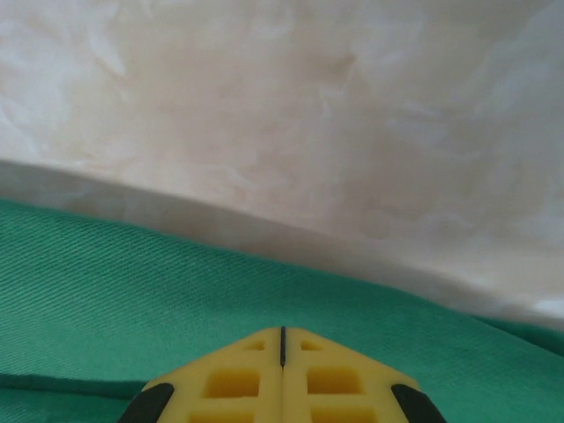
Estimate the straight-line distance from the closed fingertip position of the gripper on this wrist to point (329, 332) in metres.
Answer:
0.040

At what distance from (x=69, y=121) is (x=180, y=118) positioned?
0.150 ft

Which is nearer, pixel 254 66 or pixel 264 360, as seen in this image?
pixel 264 360

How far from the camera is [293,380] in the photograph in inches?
2.56

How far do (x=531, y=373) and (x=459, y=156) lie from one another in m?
0.082

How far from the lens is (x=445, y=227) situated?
0.126 metres

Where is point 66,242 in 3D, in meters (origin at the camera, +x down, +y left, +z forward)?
(0.010, 0.078, 0.125)

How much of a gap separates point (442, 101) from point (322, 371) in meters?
0.099

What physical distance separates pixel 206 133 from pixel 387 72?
69mm

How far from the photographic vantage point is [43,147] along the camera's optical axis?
5.44 inches

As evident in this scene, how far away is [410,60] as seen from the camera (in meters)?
0.120

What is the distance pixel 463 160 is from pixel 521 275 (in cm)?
4.7

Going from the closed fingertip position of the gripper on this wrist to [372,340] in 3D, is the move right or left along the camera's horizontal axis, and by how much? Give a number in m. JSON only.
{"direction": "right", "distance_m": 0.033}

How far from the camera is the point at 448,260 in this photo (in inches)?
5.02

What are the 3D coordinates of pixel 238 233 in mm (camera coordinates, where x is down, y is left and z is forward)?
(7, 17, 134)

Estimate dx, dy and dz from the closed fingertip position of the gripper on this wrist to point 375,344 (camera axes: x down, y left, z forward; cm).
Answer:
(1.2, -3.4, 3.5)

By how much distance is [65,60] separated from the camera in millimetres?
132

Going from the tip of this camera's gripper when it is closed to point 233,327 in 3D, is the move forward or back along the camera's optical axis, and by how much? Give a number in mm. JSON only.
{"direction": "forward", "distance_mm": 37}

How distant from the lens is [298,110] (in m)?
0.126

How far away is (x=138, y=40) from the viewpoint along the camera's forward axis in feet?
0.422

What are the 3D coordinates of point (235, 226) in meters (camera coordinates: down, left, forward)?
(0.004, 0.018, 0.134)

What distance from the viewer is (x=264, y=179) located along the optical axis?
131mm

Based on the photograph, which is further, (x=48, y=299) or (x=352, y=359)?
(x=48, y=299)

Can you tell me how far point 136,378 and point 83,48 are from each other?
0.434ft

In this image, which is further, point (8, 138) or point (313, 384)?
point (8, 138)
